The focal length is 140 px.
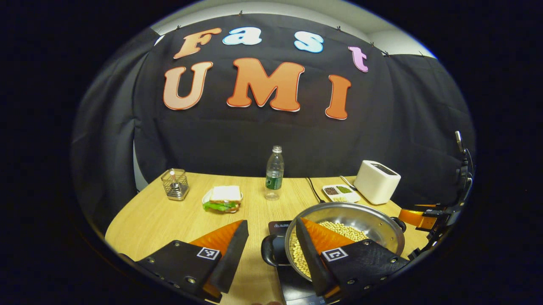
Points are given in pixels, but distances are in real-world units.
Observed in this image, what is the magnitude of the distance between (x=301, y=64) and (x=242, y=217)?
802 millimetres

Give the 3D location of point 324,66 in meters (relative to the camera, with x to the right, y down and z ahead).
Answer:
(0.270, -0.533, 0.525)

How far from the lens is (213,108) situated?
600mm

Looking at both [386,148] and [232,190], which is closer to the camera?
[232,190]

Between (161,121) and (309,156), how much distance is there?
898mm

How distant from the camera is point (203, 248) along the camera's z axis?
65mm

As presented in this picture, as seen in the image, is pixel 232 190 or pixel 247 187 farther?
pixel 247 187

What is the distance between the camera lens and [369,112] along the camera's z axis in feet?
1.928

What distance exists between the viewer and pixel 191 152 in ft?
2.220

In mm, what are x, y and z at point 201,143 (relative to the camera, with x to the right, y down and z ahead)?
(-388, -78, 661)

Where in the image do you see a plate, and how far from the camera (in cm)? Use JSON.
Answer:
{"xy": [206, 199], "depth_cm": 41.1}

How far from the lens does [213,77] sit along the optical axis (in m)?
0.535

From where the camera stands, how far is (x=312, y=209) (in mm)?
247

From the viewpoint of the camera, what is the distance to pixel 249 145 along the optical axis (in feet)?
2.221

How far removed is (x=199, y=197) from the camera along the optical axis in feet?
1.409

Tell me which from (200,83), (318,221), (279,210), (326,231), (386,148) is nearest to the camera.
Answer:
(326,231)

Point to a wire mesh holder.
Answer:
[175,184]

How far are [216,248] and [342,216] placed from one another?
0.302 metres

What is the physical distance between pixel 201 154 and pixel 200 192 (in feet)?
1.002

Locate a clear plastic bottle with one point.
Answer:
(274, 173)
